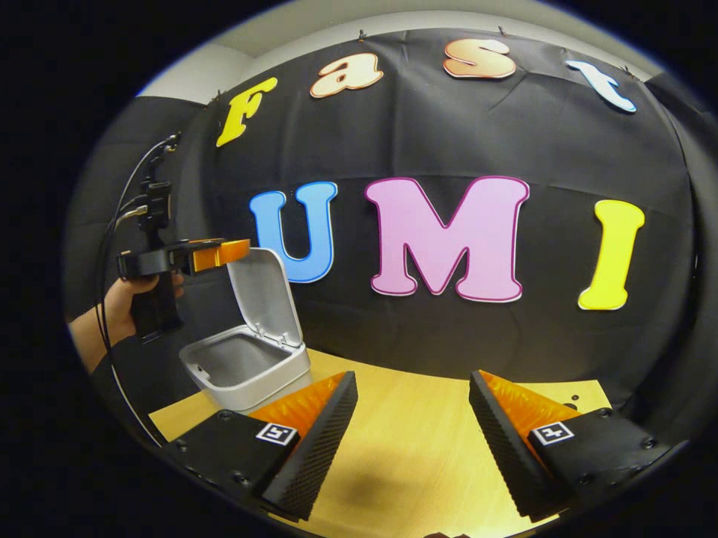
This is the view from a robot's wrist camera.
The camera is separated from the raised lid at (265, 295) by 41.1 cm.
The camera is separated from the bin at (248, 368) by 48.6 cm.
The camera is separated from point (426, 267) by 50.5 cm.
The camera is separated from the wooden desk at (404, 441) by 39.3 cm.
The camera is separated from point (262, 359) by 48.3 cm.
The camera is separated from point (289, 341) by 40.0 cm.
